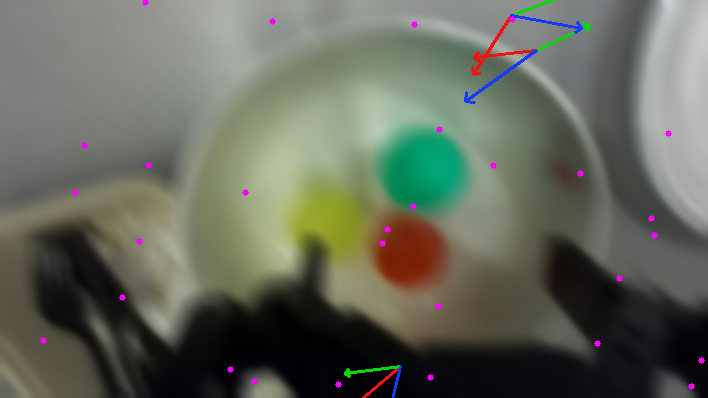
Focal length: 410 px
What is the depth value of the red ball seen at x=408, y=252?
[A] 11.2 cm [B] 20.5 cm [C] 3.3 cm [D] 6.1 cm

B

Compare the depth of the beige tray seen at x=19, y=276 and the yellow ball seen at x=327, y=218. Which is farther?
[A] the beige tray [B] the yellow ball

A

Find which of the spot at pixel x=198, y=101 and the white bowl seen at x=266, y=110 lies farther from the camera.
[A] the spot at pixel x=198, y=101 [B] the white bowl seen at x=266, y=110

A

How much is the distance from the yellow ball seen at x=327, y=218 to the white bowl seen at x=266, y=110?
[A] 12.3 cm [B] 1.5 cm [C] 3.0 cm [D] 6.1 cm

D

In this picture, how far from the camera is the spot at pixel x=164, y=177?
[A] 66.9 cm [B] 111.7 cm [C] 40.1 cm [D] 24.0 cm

D

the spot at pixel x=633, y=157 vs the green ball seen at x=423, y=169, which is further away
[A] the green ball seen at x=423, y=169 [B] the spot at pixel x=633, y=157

B

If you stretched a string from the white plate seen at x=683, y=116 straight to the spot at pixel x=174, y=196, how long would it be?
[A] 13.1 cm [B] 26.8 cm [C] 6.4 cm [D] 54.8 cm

B

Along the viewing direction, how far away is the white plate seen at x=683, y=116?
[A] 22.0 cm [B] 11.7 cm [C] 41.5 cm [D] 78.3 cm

A

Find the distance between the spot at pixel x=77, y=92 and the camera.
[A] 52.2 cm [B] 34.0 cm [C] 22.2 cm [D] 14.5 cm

C

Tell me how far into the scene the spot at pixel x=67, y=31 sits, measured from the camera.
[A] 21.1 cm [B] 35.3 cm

A

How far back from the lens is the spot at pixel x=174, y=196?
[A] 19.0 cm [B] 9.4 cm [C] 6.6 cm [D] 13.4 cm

A

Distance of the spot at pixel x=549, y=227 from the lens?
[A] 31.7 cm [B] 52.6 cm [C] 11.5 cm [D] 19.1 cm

D

